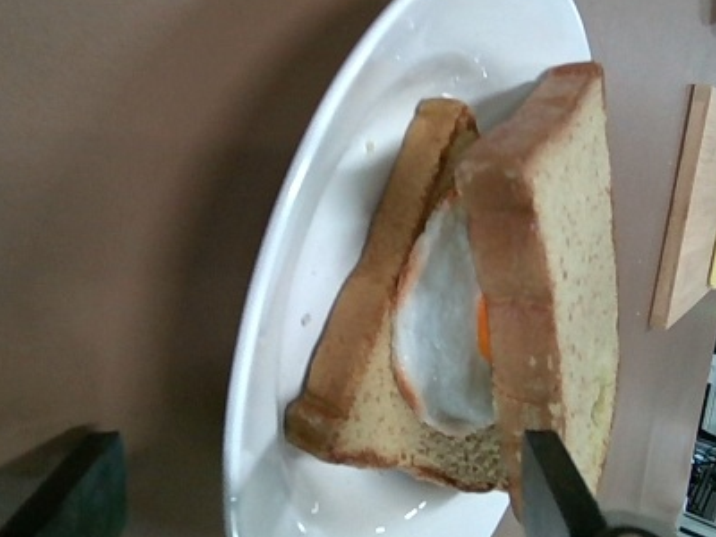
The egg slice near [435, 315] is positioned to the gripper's right.
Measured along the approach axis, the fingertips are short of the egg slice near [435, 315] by 4 cm.
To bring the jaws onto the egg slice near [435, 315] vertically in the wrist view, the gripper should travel 2 cm up.
